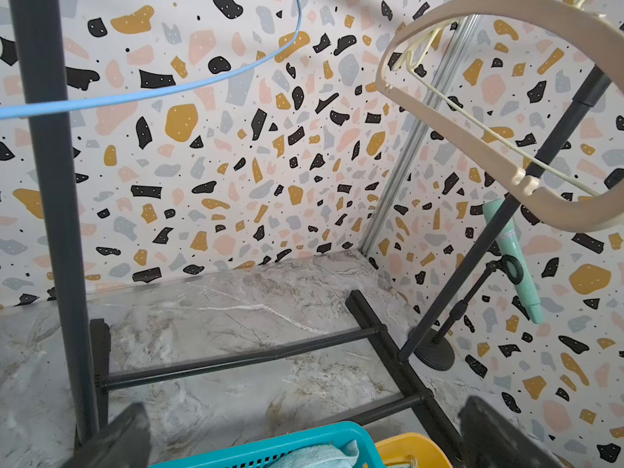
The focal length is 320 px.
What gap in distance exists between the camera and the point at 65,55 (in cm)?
41.4

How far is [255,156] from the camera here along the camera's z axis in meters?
0.669

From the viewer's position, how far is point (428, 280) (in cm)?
93.7

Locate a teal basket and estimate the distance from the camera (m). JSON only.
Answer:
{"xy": [247, 457], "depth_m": 0.389}

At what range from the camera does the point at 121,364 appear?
52.2 centimetres

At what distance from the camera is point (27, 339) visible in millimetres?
501

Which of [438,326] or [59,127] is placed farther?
[438,326]

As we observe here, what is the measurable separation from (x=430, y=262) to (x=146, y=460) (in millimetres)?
921

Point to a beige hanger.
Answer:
(594, 20)

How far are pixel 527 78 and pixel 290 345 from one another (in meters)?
0.747

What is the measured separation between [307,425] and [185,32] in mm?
622

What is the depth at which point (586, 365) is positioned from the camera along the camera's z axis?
0.681 meters

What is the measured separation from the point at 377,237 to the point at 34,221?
0.865 m

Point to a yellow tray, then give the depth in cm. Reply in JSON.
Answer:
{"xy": [435, 457], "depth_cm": 52.5}

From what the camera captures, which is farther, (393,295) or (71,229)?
(393,295)

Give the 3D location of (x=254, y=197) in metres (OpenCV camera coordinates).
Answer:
(-0.132, -0.077, 0.731)

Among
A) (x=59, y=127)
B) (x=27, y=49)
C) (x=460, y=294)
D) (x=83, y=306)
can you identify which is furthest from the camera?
(x=460, y=294)

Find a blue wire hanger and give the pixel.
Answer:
(99, 104)

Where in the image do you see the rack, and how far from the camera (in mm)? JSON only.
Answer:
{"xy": [48, 185], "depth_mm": 209}

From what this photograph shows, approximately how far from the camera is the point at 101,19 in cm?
41.5

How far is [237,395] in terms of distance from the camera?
1.790 feet

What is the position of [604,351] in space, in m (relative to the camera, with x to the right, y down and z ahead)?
(0.586, 0.220, 0.659)
